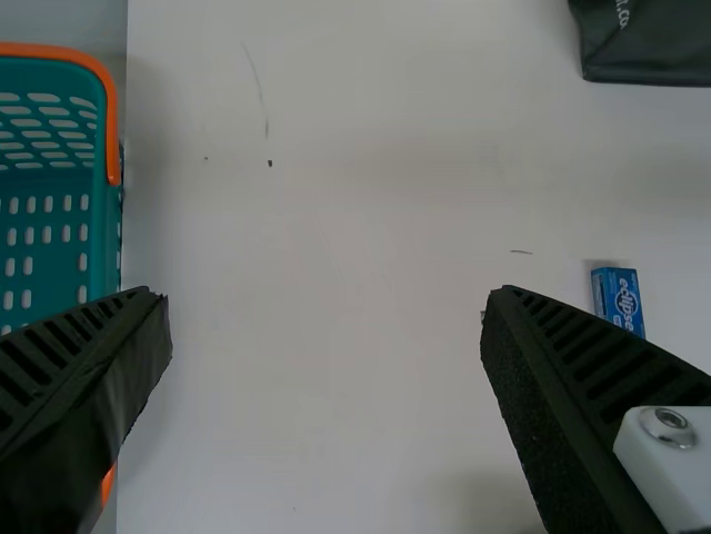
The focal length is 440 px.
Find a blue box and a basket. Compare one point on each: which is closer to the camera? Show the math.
Blue box: pixel (619, 302), depth ≈ 41.1 cm
Basket: pixel (107, 234), depth ≈ 31.7 cm
Depths: 31.7 < 41.1
Answer: basket
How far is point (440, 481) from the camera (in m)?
0.368
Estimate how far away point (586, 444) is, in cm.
6.7
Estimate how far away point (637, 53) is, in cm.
46.3
